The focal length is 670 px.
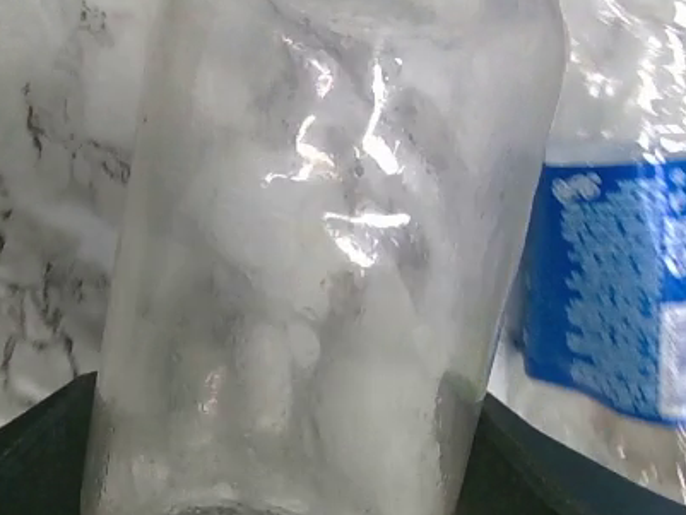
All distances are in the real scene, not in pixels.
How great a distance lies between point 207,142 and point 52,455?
57mm

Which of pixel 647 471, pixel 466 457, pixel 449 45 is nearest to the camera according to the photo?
pixel 449 45

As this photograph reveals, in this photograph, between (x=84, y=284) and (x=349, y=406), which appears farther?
(x=84, y=284)

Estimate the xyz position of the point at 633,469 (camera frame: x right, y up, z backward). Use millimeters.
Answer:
(94, -69, -216)

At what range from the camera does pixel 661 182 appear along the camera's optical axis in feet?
0.604

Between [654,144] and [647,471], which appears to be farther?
[647,471]

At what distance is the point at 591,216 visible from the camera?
19.1cm

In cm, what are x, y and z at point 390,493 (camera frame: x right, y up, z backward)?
(0.8, -3.8, -10.6)

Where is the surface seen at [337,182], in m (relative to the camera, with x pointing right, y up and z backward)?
(-0.001, 0.011, -0.097)

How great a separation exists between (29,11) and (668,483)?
23.2 cm

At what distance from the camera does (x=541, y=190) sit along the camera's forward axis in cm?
20.3

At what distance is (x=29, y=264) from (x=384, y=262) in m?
0.109

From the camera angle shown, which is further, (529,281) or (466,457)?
(529,281)

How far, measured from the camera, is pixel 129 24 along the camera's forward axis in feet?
0.549

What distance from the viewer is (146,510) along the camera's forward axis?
10.4 centimetres

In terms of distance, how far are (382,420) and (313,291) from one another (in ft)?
0.076

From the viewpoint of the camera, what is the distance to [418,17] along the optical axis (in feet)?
0.312

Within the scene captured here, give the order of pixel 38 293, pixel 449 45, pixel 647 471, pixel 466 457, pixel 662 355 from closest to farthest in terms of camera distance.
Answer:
pixel 449 45
pixel 466 457
pixel 38 293
pixel 662 355
pixel 647 471

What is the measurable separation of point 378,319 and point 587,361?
129mm

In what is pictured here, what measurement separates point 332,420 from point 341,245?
0.027m

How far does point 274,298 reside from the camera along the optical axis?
0.100m

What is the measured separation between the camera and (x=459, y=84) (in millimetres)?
98

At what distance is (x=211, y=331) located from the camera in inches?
4.00
